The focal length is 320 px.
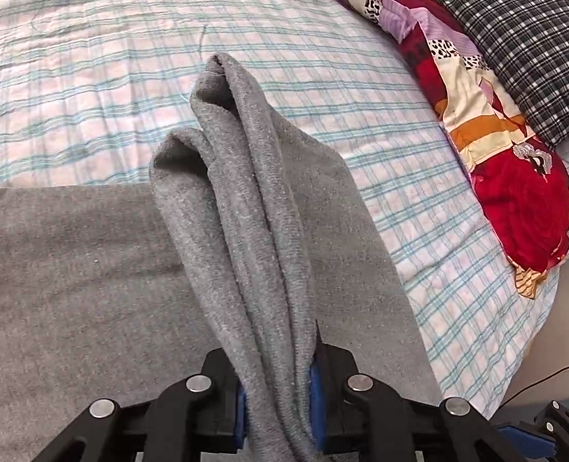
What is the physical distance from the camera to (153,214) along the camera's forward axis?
191 mm

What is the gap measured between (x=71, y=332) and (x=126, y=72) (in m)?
0.225

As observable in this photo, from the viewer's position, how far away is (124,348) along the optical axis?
15.7cm

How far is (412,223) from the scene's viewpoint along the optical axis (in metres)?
0.322

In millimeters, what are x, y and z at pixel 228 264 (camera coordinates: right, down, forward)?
(-18, 11, 100)

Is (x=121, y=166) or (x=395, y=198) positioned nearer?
(x=121, y=166)

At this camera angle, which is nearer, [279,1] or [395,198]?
[395,198]

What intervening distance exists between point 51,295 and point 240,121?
0.147 m

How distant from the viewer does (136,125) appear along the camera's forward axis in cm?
22.6

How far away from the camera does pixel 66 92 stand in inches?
8.16

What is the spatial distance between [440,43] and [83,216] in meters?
0.530

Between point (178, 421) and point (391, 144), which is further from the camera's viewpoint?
point (391, 144)

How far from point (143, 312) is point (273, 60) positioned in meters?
0.293

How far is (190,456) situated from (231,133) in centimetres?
10.1

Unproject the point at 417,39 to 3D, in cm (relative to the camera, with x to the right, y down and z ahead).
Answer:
(20.5, -29.4, 39.1)

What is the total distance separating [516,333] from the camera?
1.028 feet

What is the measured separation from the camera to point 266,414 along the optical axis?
0.080 m

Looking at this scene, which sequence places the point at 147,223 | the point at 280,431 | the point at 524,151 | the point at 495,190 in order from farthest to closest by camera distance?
1. the point at 524,151
2. the point at 495,190
3. the point at 147,223
4. the point at 280,431

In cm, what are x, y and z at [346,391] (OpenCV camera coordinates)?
(1.6, 4.1, 7.3)

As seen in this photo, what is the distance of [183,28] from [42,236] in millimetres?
268

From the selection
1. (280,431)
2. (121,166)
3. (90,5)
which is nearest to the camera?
(280,431)

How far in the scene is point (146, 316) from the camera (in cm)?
16.9

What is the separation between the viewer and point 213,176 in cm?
10.6
